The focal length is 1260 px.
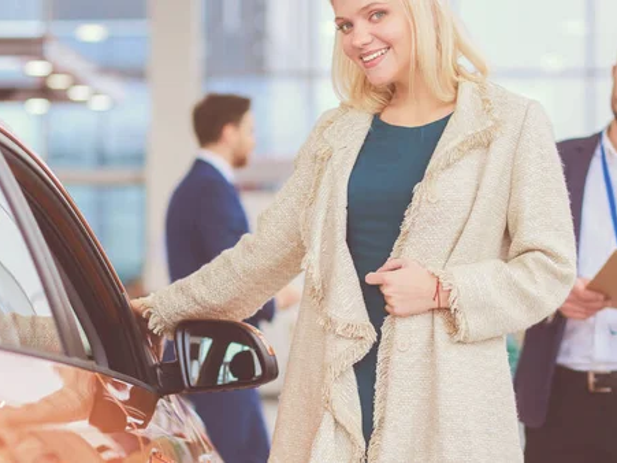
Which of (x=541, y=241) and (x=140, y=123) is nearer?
(x=541, y=241)

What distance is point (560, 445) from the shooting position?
10.6ft

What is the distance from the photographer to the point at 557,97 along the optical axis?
12.4 m

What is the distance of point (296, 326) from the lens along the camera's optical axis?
2.13 meters

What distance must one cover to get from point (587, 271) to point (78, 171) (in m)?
11.2

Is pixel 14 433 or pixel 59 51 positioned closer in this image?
pixel 14 433

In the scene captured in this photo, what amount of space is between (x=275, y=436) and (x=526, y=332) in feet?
4.31

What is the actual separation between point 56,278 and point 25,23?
12631 millimetres

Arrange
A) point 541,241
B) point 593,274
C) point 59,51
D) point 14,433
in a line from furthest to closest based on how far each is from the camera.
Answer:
1. point 59,51
2. point 593,274
3. point 541,241
4. point 14,433

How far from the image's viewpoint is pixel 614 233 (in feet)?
10.4

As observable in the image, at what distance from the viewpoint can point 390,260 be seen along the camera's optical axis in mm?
1963

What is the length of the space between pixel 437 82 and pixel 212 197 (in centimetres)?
263

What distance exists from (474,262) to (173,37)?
35.5 feet

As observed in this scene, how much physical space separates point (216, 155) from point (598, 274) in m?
2.32

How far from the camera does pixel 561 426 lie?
10.6ft

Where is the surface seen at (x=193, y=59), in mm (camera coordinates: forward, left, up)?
(12557, 1151, 1720)

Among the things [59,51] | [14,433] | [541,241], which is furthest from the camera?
[59,51]

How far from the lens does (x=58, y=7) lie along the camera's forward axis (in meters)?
14.0

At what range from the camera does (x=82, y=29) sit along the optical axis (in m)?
14.7

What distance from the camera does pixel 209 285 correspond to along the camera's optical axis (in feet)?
7.47

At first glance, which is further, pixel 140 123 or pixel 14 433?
pixel 140 123

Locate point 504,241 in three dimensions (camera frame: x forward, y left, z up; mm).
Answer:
(2095, -325, -17)

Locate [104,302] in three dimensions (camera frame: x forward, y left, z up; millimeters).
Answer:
(1992, 324, -112)
